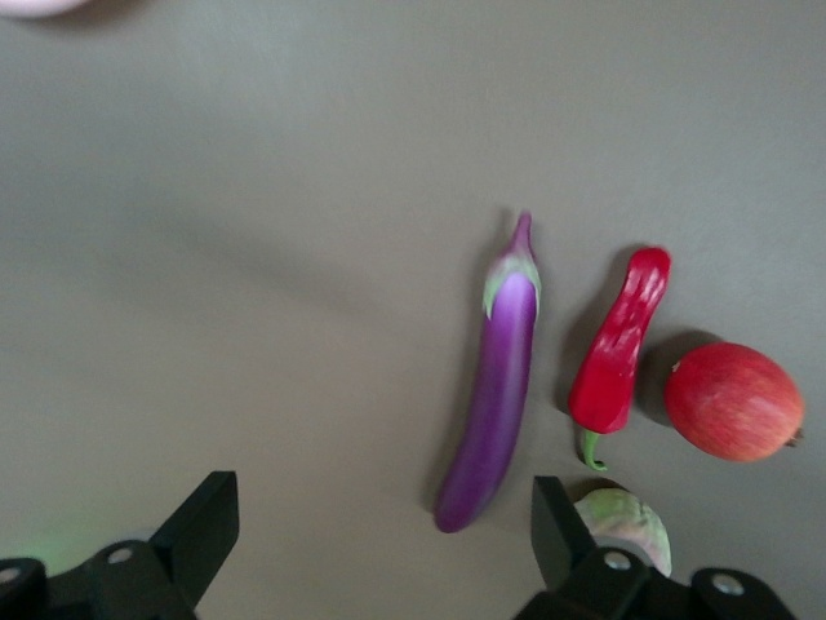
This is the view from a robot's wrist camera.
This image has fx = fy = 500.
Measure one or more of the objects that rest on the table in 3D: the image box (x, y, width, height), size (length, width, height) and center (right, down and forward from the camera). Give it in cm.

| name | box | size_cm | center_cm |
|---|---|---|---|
| red pomegranate | [665, 342, 139, 119] | [7.0, 6.9, 6.7] | [20.9, 5.6, 33.7] |

